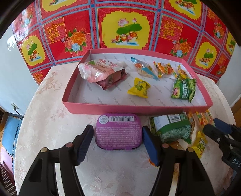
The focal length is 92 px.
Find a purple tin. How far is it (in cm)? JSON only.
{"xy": [119, 132], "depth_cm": 10.5}
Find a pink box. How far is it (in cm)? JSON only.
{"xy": [135, 107], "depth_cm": 11.2}
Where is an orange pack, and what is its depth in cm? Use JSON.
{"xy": [164, 69], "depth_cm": 17.5}
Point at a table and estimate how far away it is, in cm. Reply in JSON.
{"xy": [45, 120], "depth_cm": 12.6}
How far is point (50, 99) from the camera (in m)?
0.152
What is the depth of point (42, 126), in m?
0.119
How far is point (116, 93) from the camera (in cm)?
16.0
